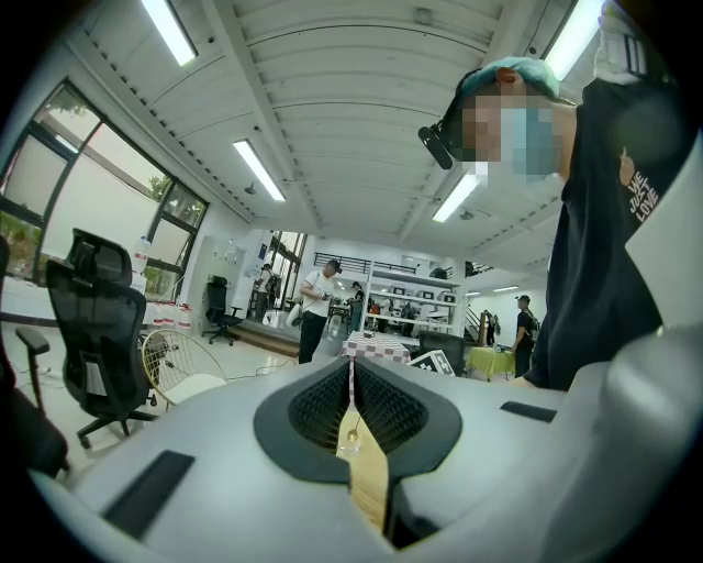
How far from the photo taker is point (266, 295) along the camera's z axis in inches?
171.86

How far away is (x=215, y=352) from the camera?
6.752ft

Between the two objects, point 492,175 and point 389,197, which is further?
point 389,197

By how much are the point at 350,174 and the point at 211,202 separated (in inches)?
128.46

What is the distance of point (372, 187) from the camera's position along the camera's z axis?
2451mm

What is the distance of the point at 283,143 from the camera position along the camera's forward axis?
5.643ft

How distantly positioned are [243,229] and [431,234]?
16.476 feet

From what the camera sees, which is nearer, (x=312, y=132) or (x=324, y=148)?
(x=312, y=132)

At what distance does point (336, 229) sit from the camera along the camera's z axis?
13.561ft

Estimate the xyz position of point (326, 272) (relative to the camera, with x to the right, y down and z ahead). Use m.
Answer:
(-0.393, -0.103, 2.396)

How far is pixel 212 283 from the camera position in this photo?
8.870ft

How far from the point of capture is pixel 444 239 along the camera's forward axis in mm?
3751

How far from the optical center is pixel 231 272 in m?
3.284

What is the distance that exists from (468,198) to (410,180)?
1029mm

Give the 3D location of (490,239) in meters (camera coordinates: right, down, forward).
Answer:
(3.187, -0.935, 3.178)

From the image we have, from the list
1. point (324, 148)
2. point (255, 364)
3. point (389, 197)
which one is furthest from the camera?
point (389, 197)

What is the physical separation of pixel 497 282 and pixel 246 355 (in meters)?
7.045
